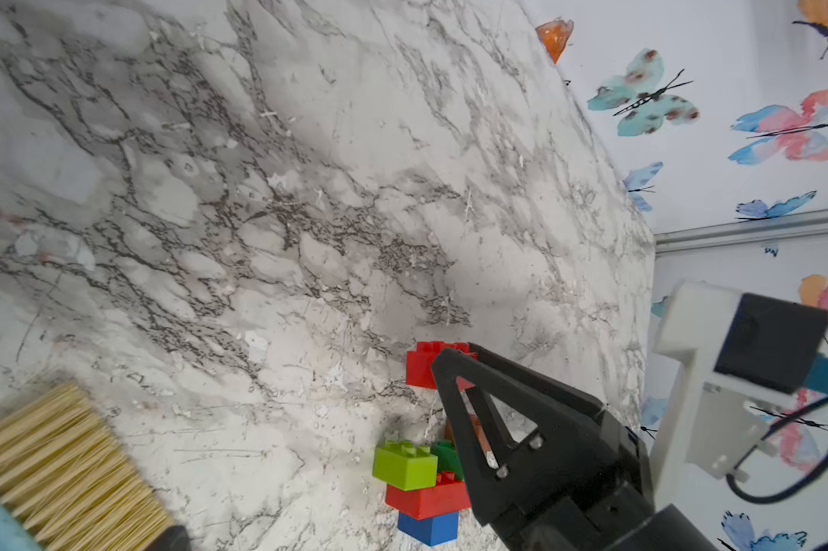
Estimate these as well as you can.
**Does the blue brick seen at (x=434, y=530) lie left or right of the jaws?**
right

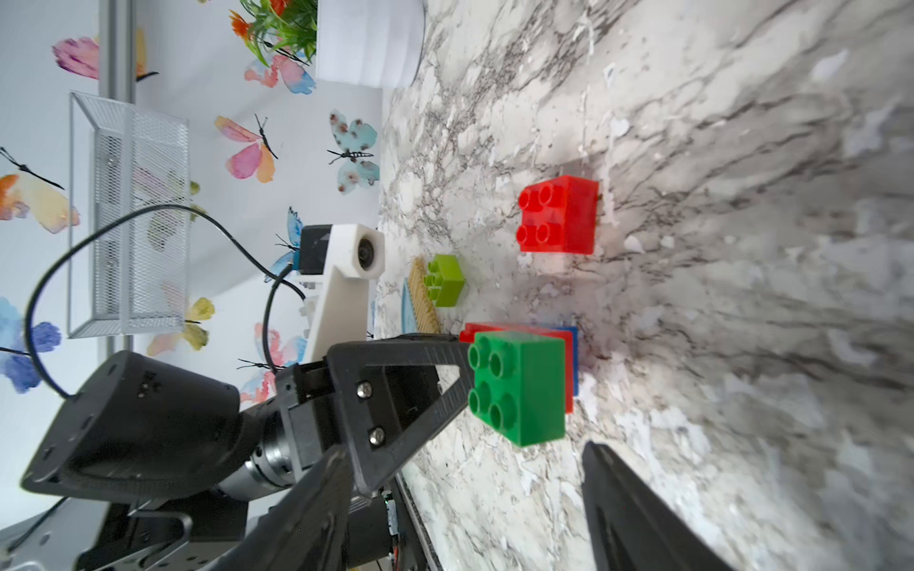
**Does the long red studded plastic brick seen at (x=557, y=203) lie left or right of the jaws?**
right

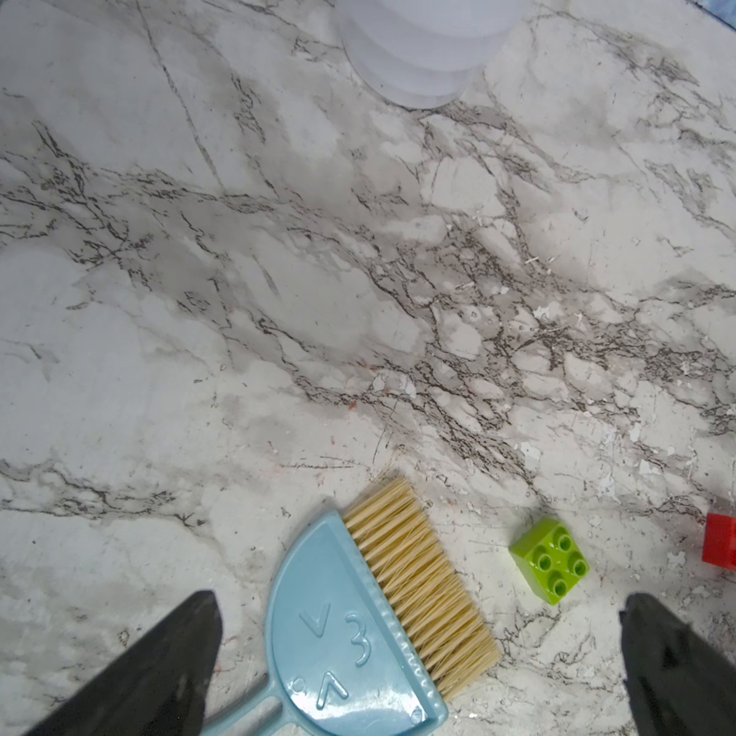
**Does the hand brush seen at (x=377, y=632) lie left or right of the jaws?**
left

